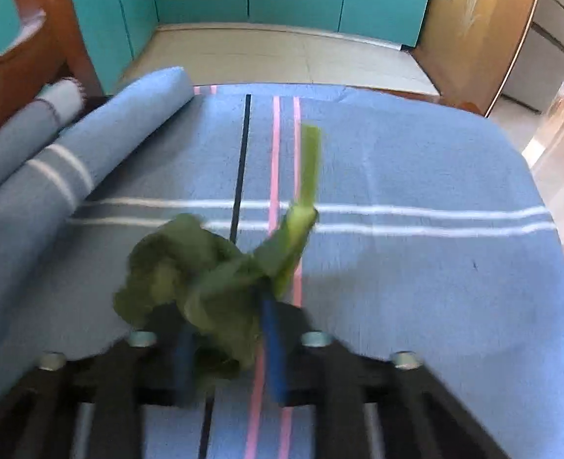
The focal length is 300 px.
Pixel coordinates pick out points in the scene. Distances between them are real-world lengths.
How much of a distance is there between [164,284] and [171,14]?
145.3 centimetres

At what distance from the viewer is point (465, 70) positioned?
3.038 feet

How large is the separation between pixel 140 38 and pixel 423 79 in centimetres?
125.4

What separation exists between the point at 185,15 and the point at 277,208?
1.392 m

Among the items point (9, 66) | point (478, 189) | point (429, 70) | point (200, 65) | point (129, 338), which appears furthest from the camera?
point (429, 70)

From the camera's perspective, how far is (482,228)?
6.97 inches

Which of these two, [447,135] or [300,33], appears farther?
[300,33]

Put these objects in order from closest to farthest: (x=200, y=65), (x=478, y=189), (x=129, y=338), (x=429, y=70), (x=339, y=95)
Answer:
(x=129, y=338) → (x=478, y=189) → (x=339, y=95) → (x=200, y=65) → (x=429, y=70)

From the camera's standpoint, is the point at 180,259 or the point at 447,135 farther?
the point at 447,135

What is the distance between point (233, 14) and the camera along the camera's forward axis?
111.5 cm

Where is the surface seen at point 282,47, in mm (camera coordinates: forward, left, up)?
(1119, -29, 764)

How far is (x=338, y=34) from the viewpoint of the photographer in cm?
122.5

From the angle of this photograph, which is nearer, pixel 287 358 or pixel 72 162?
pixel 287 358

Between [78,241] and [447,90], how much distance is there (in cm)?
140.1

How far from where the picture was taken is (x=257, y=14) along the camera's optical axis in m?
1.117

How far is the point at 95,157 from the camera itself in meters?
0.132

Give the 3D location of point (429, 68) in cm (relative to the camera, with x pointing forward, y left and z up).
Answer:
(118.4, -75.2, 74.0)

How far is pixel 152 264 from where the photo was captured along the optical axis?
0.115 meters

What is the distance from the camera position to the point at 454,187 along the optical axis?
19.0 centimetres

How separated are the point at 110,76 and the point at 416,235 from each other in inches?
39.73

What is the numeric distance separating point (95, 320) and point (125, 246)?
0.044 meters

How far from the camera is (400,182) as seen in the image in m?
0.187

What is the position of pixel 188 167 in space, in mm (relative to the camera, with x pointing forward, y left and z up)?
(177, 57, 38)
